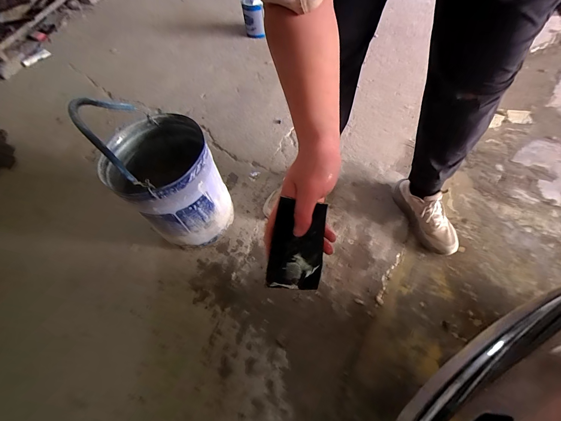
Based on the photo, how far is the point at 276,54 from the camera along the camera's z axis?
0.40 metres

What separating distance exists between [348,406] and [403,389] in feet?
0.48

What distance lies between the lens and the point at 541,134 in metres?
1.07

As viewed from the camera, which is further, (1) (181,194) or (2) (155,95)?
(2) (155,95)

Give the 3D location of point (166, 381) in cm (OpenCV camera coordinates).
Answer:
(-30.9, 46.4, 72.5)

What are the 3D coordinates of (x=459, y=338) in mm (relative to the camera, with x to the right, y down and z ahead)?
(490, 350, 734)

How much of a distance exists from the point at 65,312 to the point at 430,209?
1183 mm

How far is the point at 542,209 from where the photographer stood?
35.81 inches

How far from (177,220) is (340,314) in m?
0.54

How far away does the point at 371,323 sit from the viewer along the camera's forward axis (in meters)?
0.77

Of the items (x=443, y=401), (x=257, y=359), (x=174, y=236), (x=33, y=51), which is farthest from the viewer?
(x=33, y=51)

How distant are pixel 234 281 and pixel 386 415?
524 millimetres

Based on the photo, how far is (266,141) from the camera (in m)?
1.15

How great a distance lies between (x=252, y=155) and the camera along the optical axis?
1117 mm

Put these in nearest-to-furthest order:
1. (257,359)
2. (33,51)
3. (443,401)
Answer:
(443,401), (257,359), (33,51)

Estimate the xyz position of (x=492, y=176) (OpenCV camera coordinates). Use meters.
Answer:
(0.782, -0.124, 0.987)

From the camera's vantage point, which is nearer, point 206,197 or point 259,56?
point 206,197

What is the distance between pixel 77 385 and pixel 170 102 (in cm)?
120.8

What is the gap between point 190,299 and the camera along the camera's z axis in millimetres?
848

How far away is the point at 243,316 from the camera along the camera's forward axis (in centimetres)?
79.7

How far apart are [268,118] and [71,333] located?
41.84 inches

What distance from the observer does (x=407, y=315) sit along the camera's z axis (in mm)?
779

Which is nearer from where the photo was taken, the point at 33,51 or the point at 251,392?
the point at 251,392
